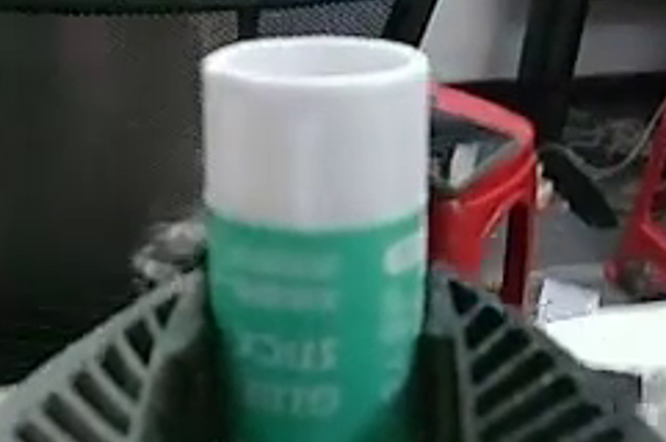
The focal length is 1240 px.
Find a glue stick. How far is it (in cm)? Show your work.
Location: (319, 230)
Edge pixels: (230, 379), (410, 379)
Size in the image = 410 - 230 = 180 px
True size ≈ 1.6 cm
Distance from the camera = focal length × true size / size in the image = 1240 × 1.6 / 180 = 11.0 cm
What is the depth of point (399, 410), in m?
0.115
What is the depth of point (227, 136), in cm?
11.0
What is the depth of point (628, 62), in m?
2.532
